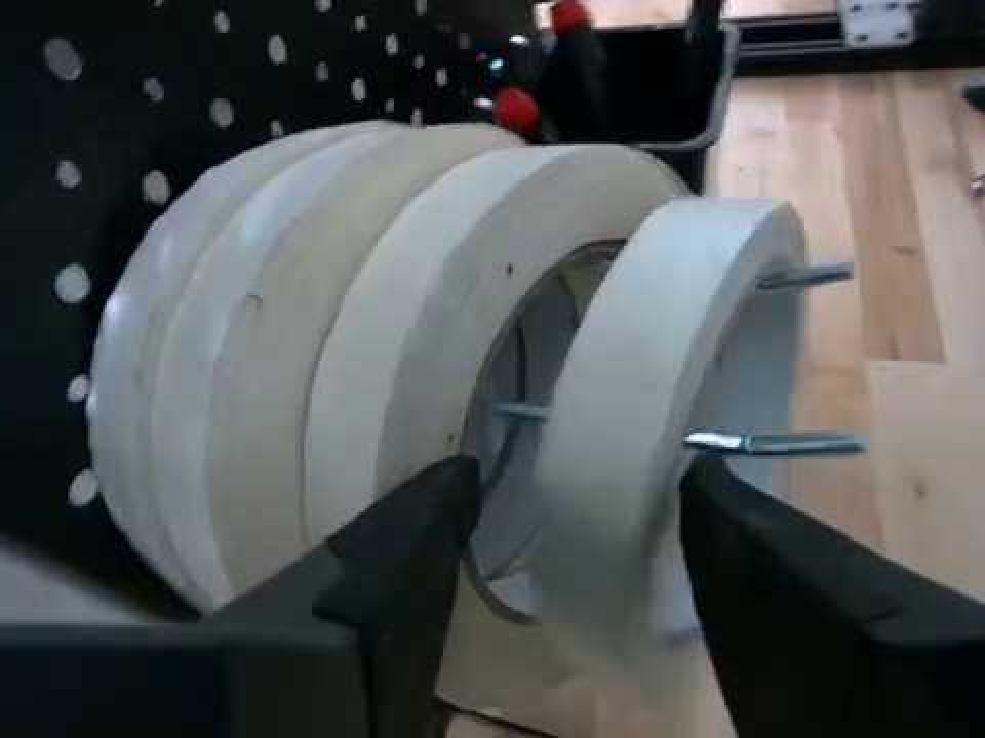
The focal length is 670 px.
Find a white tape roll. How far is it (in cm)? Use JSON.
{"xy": [684, 351], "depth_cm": 9.7}
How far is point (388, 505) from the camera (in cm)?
8.5
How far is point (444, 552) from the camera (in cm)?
8.9
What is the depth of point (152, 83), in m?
0.12
